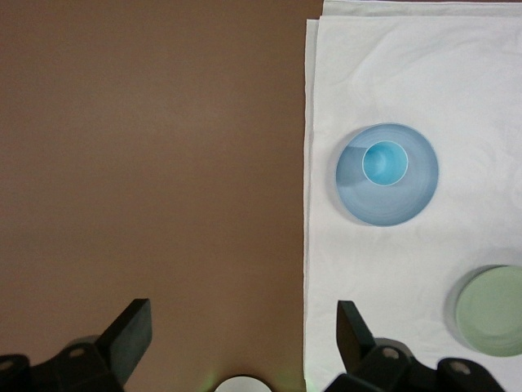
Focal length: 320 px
The plate at pixel 412,192 is bigger than the cup in real life: true or false?
a: true
b: false
a: true

If told to leave out the narrower object, which of the plate at pixel 412,192 or the cup would you keep?
a: the cup
b: the plate
b: the plate

